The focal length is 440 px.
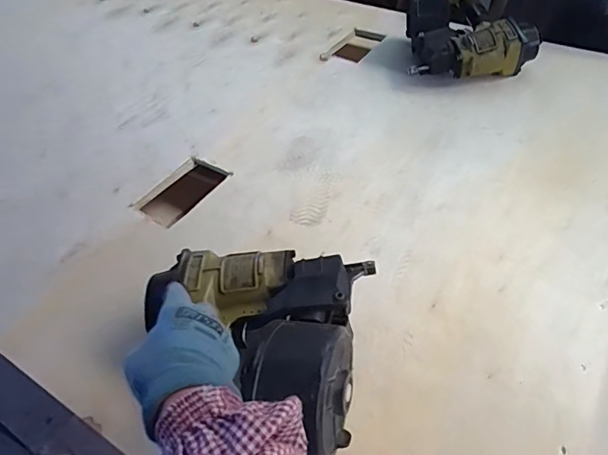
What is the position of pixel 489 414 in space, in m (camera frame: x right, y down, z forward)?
(0.208, 0.209, 0.467)

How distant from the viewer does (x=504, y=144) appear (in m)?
0.741

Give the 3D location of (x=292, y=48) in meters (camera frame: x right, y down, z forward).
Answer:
(-0.023, -0.427, 1.058)

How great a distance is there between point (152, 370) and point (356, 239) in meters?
0.392

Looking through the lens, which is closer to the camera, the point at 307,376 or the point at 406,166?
the point at 307,376

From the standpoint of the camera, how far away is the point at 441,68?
878 millimetres

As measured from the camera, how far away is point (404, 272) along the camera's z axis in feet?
1.988

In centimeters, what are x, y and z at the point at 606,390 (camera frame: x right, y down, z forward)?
(34.8, 18.8, 46.2)

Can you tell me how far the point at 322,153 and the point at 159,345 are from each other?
52.2 centimetres

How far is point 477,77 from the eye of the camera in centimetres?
86.6

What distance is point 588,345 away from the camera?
49.1 centimetres

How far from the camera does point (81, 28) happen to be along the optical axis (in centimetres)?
122.4

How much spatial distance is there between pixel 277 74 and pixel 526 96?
1.735ft

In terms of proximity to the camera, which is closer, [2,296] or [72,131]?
[2,296]

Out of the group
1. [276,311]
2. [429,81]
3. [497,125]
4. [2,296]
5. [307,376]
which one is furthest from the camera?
[429,81]

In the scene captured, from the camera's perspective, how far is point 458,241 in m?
0.620

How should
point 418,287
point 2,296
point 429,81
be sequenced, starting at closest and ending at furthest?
point 418,287 → point 2,296 → point 429,81

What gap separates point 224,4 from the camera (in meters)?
1.257

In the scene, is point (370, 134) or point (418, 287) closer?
point (418, 287)

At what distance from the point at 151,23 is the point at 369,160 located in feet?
2.676

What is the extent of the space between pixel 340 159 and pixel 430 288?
30.3 cm

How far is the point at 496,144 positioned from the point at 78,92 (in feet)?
2.776

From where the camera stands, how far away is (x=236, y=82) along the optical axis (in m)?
0.966
